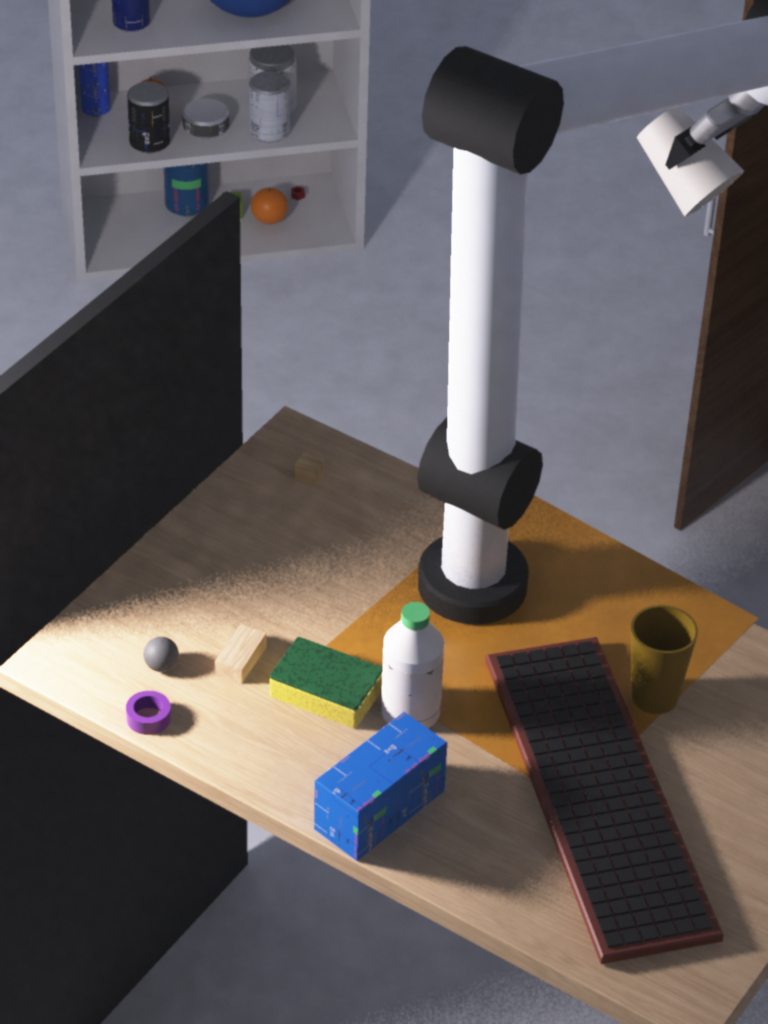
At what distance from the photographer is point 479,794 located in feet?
9.571

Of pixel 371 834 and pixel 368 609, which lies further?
pixel 368 609

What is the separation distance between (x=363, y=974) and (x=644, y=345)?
151.5 centimetres

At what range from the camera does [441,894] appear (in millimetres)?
2816

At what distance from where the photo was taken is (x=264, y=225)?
16.963ft

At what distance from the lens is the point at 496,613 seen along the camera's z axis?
3093mm

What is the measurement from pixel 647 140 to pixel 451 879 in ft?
3.014

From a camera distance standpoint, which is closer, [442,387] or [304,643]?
[304,643]

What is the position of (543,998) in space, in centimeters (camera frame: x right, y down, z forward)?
(22.7, 69.2, 388.7)

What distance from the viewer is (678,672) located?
9.714 feet

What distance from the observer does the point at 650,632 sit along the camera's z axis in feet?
9.836

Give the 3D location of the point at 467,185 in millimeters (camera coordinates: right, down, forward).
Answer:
(83, -323, 2703)

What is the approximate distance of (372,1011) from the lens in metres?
3.862

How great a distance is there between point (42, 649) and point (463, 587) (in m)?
0.479

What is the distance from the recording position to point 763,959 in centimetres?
276.6

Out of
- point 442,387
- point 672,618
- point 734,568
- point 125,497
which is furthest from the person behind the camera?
point 442,387

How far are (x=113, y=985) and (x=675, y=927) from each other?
1.266 m
